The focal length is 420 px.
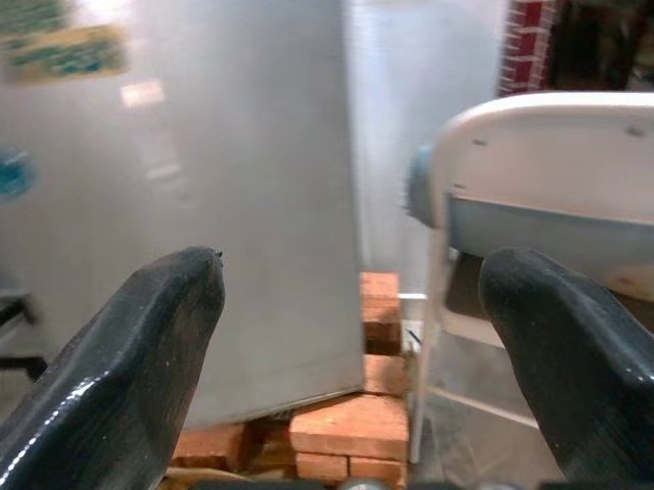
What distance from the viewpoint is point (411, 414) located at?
0.82m

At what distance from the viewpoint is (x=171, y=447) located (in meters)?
0.08

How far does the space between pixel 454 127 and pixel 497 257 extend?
0.40m

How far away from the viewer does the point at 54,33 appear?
41.7cm

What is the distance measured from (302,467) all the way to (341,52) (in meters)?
0.69

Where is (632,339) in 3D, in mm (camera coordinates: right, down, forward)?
(46, 15, 63)

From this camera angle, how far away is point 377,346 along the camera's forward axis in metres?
0.94

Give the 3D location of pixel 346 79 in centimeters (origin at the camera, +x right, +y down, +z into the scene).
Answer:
(1.9, -18.6, 46.9)

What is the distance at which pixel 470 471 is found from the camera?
838mm

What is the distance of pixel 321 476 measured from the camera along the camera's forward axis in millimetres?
765

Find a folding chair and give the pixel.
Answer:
(552, 175)

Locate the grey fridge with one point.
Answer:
(204, 183)

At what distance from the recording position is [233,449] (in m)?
0.86

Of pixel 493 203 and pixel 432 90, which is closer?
pixel 493 203

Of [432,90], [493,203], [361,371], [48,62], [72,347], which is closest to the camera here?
[72,347]

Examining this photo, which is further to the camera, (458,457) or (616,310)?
(458,457)

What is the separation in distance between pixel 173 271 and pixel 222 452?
904 millimetres

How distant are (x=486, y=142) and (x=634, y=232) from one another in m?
0.20

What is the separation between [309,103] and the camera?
0.47 m
